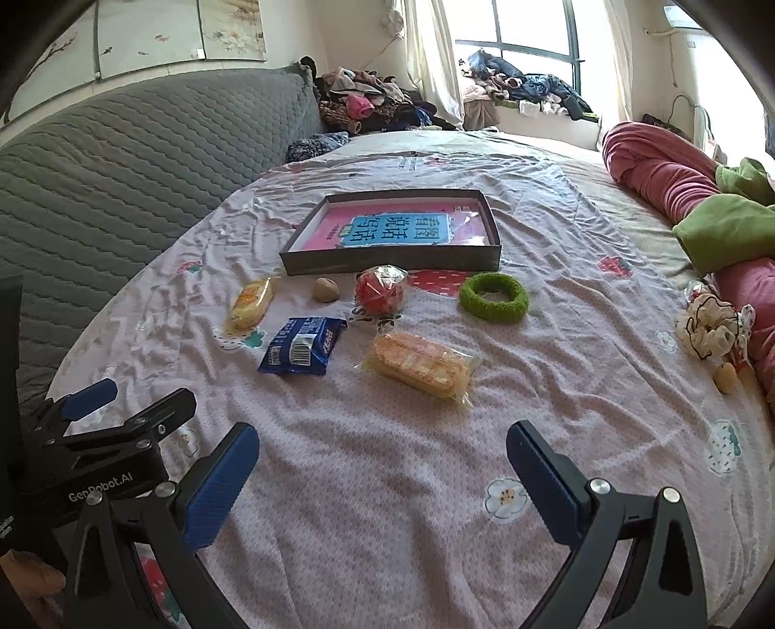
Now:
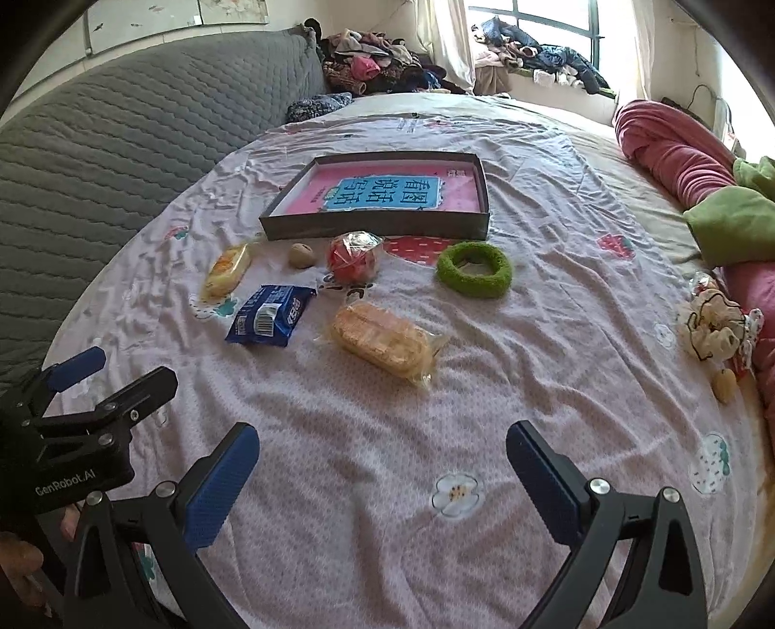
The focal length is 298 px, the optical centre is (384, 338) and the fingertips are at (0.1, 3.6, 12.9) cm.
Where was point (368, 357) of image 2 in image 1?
[410, 381]
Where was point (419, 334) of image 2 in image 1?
[458, 357]
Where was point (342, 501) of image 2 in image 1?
[399, 517]
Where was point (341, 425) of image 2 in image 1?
[392, 445]
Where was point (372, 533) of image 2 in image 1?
[434, 542]
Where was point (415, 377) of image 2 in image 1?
[455, 396]
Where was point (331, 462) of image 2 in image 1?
[385, 481]
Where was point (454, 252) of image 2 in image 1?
[474, 283]
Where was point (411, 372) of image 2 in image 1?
[452, 391]
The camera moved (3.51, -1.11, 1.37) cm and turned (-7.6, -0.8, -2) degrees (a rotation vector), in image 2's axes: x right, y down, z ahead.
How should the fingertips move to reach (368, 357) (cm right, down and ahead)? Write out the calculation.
Same point in image 1: (410, 381)
Lens distortion: small
Corrected for the turn = (410, 381) rotated by (7.6, 0.8, 2) degrees = (413, 342)
Shift in x = 413 - 368 = 45 px
Pixels from centre = 413 - 384 = 29 px
Depth = (focal length × move right - pixels from centre × move ahead) / shift = (298 × 3.51 - 29 × 1.37) / 45 = (1045.98 - 39.73) / 45 = 1006.25 / 45 = 22.4 cm
Right of the camera = (x - centre x) × depth / focal length = (368 - 384) × 22.4 / 298 = -1.2 cm
Down from the camera = (y - centre y) × depth / focal length = (357 - 338) × 22.4 / 298 = 1.4 cm
From the fingertips = (right, down, depth) - fingertips = (-1.2, 1.4, 22.4) - (0.1, 3.6, 12.9) = (-1.3, -2.2, 9.5) cm
Between the fingers? no
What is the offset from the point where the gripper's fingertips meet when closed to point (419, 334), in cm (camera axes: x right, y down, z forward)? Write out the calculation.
Same point in image 1: (458, 357)
Lens distortion: small
Corrected for the turn = (458, 357) rotated by (7.6, 0.8, 2) degrees = (462, 320)
Shift in x = 462 - 419 = 43 px
Pixels from centre = 462 - 384 = 78 px
Depth = (focal length × move right - pixels from centre × move ahead) / shift = (298 × 3.51 - 78 × 1.37) / 43 = (1045.98 - 106.86) / 43 = 939.12 / 43 = 21.8 cm
Right of the camera = (x - centre x) × depth / focal length = (419 - 384) × 21.8 / 298 = 2.6 cm
Down from the camera = (y - centre y) × depth / focal length = (334 - 338) × 21.8 / 298 = -0.3 cm
From the fingertips = (right, down, depth) - fingertips = (2.6, -0.3, 21.8) - (0.1, 3.6, 12.9) = (2.5, -3.9, 8.9) cm
Between the fingers? no
